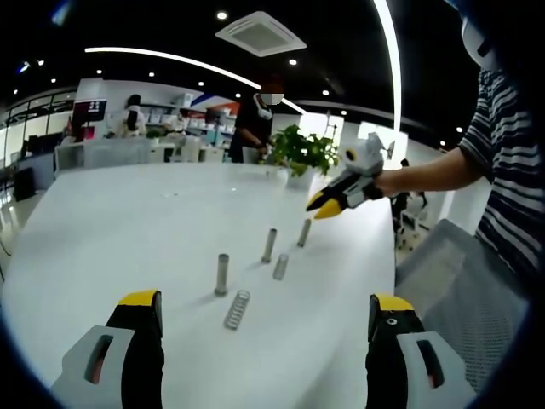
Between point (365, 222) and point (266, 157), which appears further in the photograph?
point (266, 157)

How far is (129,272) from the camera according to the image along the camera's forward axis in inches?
7.12

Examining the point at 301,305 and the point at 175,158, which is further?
the point at 175,158

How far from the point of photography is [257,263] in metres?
0.278

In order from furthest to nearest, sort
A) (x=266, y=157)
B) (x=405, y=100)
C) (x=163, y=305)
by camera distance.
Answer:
(x=405, y=100) > (x=266, y=157) > (x=163, y=305)

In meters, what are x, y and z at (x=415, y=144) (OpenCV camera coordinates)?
(3.493, -1.614, 3.052)

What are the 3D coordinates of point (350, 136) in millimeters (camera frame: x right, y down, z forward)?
(2177, -2017, 4216)

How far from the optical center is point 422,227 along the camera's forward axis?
3264 millimetres

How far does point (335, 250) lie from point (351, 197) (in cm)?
12.8

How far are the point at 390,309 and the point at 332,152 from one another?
0.928 m

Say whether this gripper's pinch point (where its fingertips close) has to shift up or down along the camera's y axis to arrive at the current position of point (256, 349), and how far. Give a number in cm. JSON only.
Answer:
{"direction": "down", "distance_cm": 7.7}

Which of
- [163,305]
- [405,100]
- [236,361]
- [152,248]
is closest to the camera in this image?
[236,361]

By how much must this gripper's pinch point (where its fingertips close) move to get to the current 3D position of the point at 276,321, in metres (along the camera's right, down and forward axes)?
(0.004, 0.066, 0.062)

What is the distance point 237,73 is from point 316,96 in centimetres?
216.3

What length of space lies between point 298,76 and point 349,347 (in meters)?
4.538

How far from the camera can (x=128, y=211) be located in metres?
0.324

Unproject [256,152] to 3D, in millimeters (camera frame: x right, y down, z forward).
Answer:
(-109, -507, 1476)

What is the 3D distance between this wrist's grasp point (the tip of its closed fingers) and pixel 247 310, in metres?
0.095

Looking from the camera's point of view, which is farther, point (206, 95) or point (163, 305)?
point (206, 95)

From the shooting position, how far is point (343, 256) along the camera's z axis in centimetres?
34.8

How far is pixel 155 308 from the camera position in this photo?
72mm

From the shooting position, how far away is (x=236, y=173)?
3.300 feet

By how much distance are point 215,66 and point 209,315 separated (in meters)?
4.777

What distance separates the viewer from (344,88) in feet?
10.294

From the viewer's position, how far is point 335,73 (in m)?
2.703

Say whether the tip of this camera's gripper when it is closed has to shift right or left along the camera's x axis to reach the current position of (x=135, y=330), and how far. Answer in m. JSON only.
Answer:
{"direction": "left", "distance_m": 0.063}

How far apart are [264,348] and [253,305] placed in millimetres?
60
